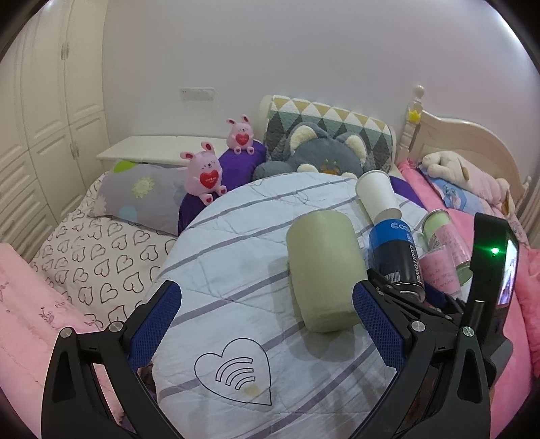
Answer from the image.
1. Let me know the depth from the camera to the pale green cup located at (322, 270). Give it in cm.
Roughly 16.4 cm.
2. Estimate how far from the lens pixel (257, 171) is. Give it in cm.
It's roughly 80.3 cm from the lens.
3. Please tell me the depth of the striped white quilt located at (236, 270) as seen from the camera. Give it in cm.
22.2 cm from the camera.
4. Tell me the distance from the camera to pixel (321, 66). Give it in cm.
Roughly 83.2 cm from the viewpoint.
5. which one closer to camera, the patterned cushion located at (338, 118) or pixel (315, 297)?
Closer: pixel (315, 297)
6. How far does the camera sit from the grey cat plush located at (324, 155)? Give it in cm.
Roughly 81.4 cm from the viewpoint.
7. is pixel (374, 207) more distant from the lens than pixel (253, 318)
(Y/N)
Y
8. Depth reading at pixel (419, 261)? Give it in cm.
Around 20.5 cm.
